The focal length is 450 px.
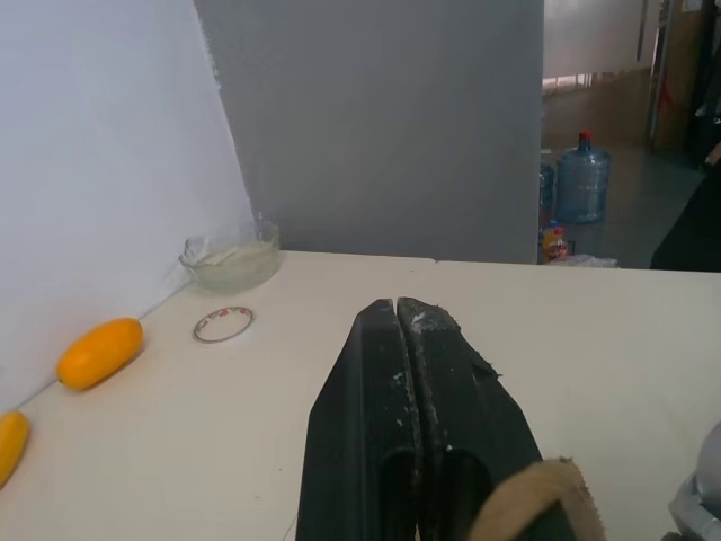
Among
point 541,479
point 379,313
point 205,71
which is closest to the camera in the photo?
point 541,479

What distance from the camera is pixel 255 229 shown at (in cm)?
82.3

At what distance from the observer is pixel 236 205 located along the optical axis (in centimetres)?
82.1

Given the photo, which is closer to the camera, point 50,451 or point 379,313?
point 379,313

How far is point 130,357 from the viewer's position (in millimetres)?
560

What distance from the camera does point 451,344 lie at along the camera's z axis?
0.245 ft

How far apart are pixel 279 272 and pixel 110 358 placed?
0.271 m

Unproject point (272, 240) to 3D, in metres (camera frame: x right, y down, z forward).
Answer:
(-0.148, -0.057, 0.736)

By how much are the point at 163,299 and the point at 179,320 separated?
85 mm

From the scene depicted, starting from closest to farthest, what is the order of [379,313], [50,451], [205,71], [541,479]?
1. [541,479]
2. [379,313]
3. [50,451]
4. [205,71]

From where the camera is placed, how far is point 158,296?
68.4cm

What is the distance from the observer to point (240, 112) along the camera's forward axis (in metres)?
0.770

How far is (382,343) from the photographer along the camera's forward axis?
0.075m

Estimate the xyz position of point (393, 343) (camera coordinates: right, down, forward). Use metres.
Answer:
(0.005, 0.011, 0.075)

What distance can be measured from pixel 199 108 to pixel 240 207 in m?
0.187

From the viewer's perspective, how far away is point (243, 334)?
1.876ft

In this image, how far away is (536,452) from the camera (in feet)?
0.206

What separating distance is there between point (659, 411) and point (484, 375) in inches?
15.15

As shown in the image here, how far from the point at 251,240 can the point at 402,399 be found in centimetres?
77.2

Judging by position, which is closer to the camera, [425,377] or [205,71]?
[425,377]

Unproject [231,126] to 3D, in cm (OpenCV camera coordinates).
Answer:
(-23.2, -26.4, 78.8)

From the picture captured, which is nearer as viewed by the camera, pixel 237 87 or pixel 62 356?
pixel 62 356

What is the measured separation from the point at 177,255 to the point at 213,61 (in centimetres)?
33.0
